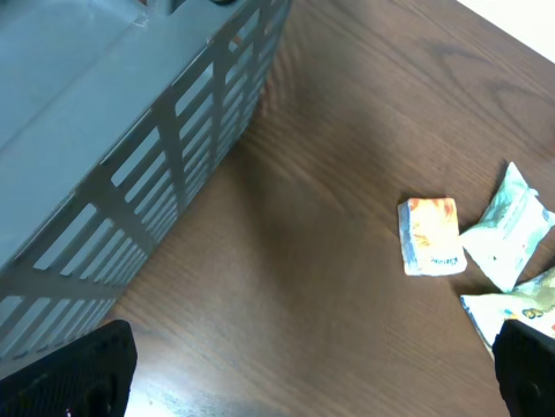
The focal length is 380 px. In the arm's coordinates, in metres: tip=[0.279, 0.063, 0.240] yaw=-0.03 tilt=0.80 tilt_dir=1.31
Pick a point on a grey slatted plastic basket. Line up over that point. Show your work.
Grey slatted plastic basket: pixel (45, 249)
Going straight down, the gripper lands at: (241, 335)
Offset right in the picture ≈ -0.073 m
Offset up in the picture ≈ 0.024 m
Picture right, in the arm's axes = (cos(yaw), sin(yaw)) = (cos(-0.03), sin(-0.03)) = (1.000, -0.030)
Picture up, in the arm's axes = (-sin(yaw), cos(yaw)) = (0.030, 1.000)
Move = offset right * picture right + offset up * picture up = -0.073 * (1.000, -0.030) + 0.024 * (0.030, 1.000) = (-0.072, 0.026) m
Target = tip + move = (0.279, 0.063) + (-0.072, 0.026) = (0.207, 0.089) m
Length of the move = sqrt((-0.072)^2 + 0.026^2) = 0.077 m
Already lined up (within 0.02 m)? 0.077 >= 0.02, so no
